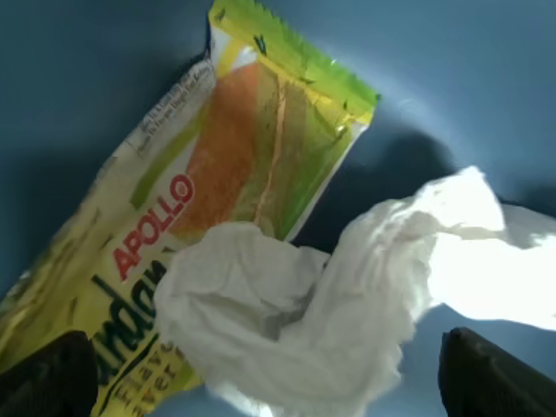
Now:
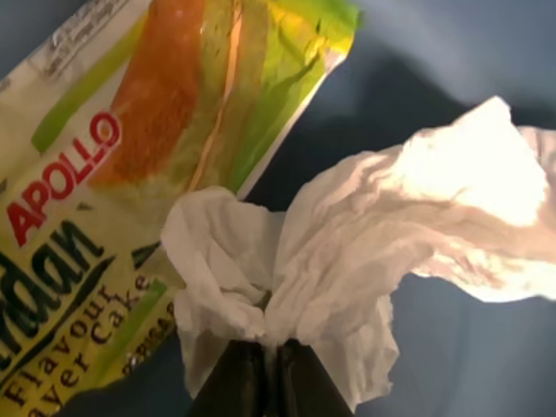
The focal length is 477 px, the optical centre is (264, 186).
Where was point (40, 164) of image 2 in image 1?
[135, 218]
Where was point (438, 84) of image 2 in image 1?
[440, 151]
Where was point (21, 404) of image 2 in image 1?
[127, 403]
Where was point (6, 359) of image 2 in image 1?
[116, 368]
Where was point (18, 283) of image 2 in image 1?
[122, 309]
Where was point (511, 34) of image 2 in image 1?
[496, 116]
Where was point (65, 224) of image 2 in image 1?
[154, 263]
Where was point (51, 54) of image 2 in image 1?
[143, 135]
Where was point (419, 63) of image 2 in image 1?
[425, 136]
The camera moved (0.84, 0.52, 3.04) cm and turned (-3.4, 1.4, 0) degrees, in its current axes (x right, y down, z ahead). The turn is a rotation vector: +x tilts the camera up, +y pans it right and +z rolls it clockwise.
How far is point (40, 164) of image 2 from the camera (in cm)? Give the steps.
In image 1: (135, 218)
Lens distortion: small
With the camera's turn undone = (135, 218) rotated by (3.4, -1.4, 0) degrees = (123, 190)
Shift in x = 123 - 40 = 83 px
Pixels from centre = 123 - 264 = -141 px
Depth = (focal length * move right - pixels from centre * move ahead) / shift = (477 * 0.84 - (-141) * 3.04) / 83 = (400.68 - (-428.64)) / 83 = 829.32 / 83 = 10.0 cm
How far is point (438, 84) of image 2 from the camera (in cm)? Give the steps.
In image 1: (440, 151)
Lens distortion: small
With the camera's turn undone = (440, 151) rotated by (3.4, -1.4, 0) degrees = (428, 123)
Shift in y = 123 - 84 = 39 px
Pixels from centre = 123 - 186 = -63 px
Depth = (focal length * move down - pixels from centre * move ahead) / shift = (477 * 0.52 - (-63) * 3.04) / 39 = (248.04 - (-191.52)) / 39 = 439.56 / 39 = 11.3 cm
